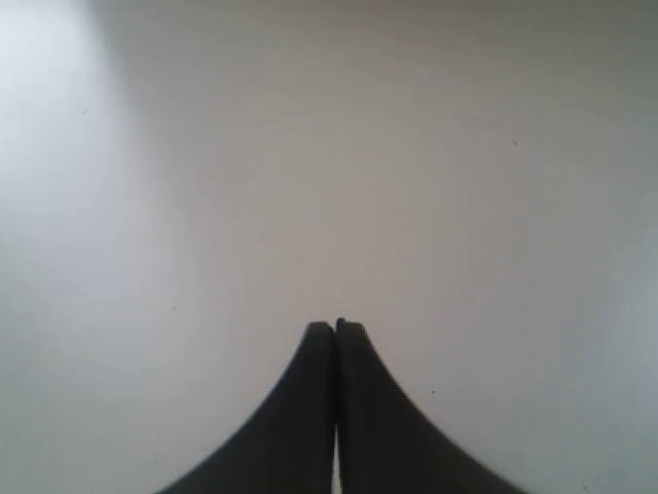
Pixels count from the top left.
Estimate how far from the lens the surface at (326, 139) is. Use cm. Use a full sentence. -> In camera coordinates, the surface at (326, 139) has a depth of 40.6 cm.
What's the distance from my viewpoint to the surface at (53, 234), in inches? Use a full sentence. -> From the lens, the surface at (53, 234) is about 13.0 in away.
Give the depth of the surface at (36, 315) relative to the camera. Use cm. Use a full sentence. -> The surface at (36, 315) appears at a camera distance of 28.1 cm.
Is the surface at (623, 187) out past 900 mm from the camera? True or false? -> false
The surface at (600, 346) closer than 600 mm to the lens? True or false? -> true
